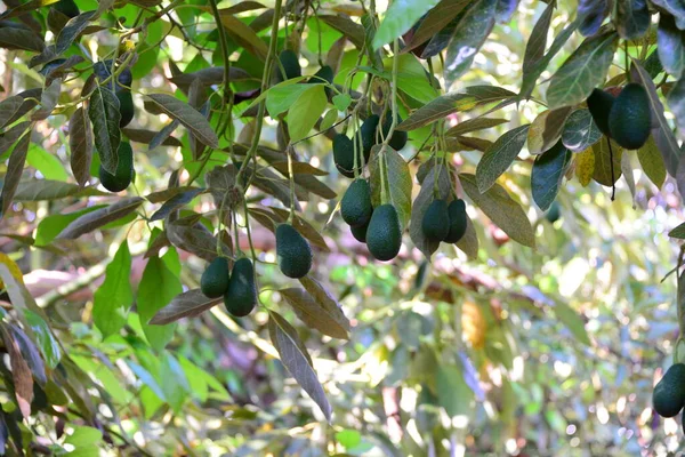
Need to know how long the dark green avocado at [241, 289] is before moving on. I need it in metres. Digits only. 0.10
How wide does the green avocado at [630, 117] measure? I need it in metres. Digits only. 0.06
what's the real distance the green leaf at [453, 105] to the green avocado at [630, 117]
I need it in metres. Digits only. 0.38
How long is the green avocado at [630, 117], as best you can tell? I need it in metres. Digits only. 0.09
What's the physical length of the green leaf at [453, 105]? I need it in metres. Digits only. 0.18
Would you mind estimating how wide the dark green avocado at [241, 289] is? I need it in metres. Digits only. 0.05
